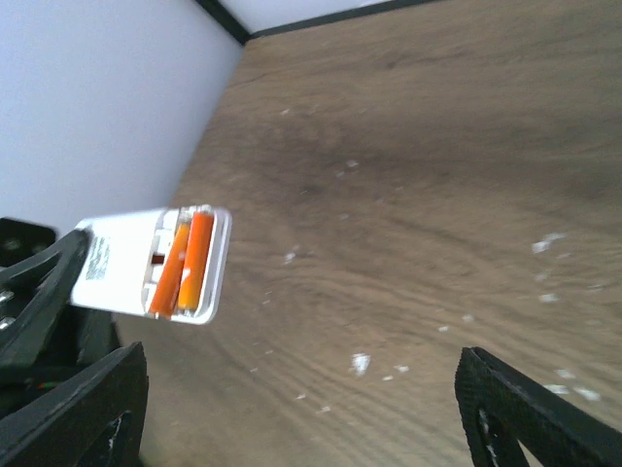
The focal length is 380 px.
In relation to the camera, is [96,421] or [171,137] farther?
[171,137]

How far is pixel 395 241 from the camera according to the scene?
39.5 cm

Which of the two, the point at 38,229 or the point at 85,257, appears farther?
the point at 38,229

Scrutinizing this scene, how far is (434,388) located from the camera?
0.321 meters

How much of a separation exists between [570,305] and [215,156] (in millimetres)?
570

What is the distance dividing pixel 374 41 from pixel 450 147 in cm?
23.0

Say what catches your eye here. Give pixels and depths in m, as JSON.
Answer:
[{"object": "remote control", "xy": [121, 265], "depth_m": 0.191}]

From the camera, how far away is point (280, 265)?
0.483m

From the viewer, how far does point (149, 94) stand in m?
0.715

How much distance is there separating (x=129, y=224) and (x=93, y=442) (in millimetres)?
143

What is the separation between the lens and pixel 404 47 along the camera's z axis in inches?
19.24

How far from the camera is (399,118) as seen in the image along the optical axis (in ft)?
1.479

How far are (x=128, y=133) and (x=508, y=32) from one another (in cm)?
62.9

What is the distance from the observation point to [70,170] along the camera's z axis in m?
0.649

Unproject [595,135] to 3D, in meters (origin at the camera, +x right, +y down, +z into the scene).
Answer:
(0.241, -0.082, 0.316)

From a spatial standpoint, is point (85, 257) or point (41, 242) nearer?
point (85, 257)

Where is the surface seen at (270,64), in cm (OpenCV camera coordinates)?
(-6.9, -30.2, 67.8)

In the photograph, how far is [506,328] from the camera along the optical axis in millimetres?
305
